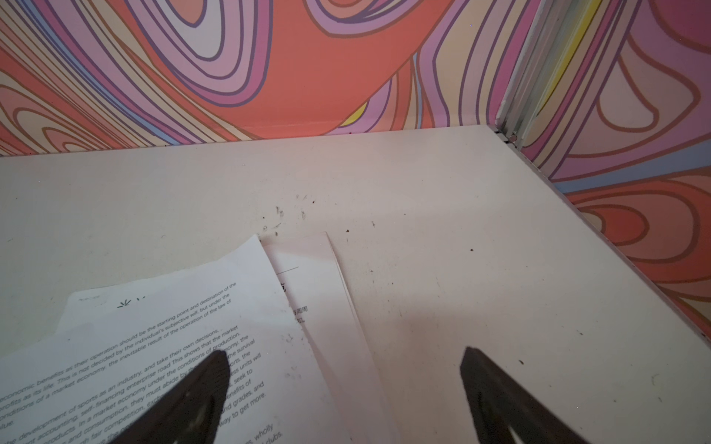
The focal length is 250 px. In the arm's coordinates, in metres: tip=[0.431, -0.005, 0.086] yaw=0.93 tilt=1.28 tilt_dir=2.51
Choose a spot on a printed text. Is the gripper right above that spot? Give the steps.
Printed text: at (152, 343)
Going straight down, the gripper lands at: (345, 413)
Offset right in the picture ≈ -0.137 m
Offset up in the picture ≈ 0.041 m
Picture right, in the arm's axes = (cos(yaw), sin(yaw)) = (cos(0.93), sin(0.93)) = (0.598, 0.802)
Picture up, in the arm's axes = (-sin(yaw), cos(yaw)) = (-0.802, 0.598)
Move = offset right · picture right + offset up · picture up = -0.137 · (0.598, 0.802) + 0.041 · (-0.802, 0.598) = (-0.115, -0.085) m
Target = tip + move = (0.431, -0.005) + (-0.115, -0.085) = (0.316, -0.090) m
Distance to move = √((-0.115)² + (-0.085)²) = 0.143 m
Lined up (within 0.02 m)? 0.143 ≥ 0.02, so no
